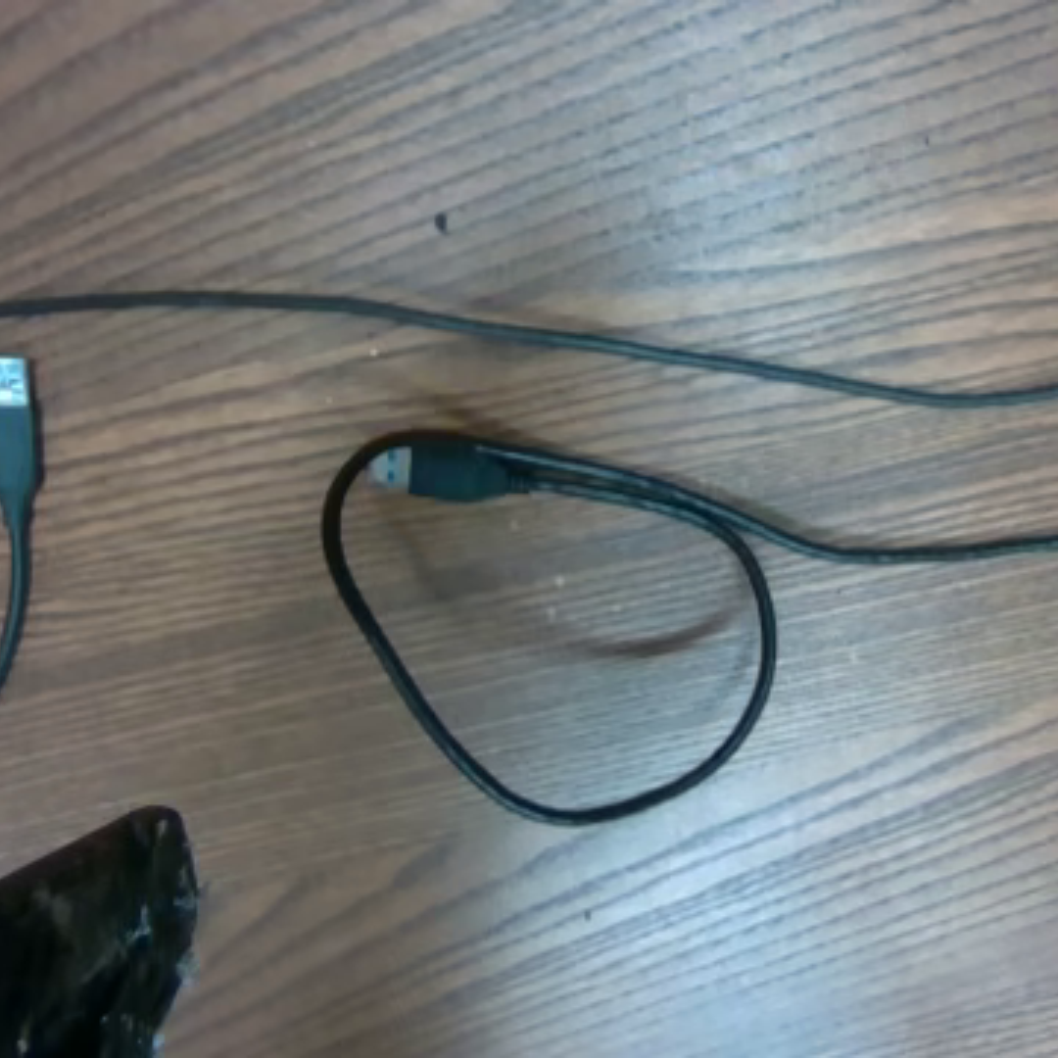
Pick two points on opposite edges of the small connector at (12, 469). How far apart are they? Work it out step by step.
True span ≈ 5.0 cm
Edge pixels: (0, 358), (19, 530)
Span in pixels = sqrt((19 - 0)^2 + (530 - 358)^2) = 173 px
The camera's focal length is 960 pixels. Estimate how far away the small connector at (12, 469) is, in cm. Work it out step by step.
Depth = focal length * true span / span in pixels = 960 * 5.0 / 173 = 27.7 cm
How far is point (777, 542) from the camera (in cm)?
30.0
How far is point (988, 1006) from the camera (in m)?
0.351
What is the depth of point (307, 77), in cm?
26.0
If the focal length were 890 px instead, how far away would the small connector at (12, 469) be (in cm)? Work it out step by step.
Depth = focal length * true span / span in pixels = 890 * 5.0 / 173 = 25.7 cm
